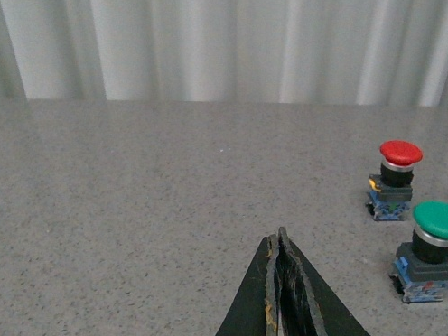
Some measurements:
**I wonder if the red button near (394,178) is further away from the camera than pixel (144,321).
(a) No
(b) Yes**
(b)

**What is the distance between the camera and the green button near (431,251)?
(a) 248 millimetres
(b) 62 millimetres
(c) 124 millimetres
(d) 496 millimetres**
(a)

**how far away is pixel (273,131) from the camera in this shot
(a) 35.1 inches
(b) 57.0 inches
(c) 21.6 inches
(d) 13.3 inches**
(c)

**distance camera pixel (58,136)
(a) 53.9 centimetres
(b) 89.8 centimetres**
(a)

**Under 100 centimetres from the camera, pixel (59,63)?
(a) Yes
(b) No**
(a)

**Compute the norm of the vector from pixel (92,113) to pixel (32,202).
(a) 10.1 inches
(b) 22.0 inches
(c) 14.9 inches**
(a)

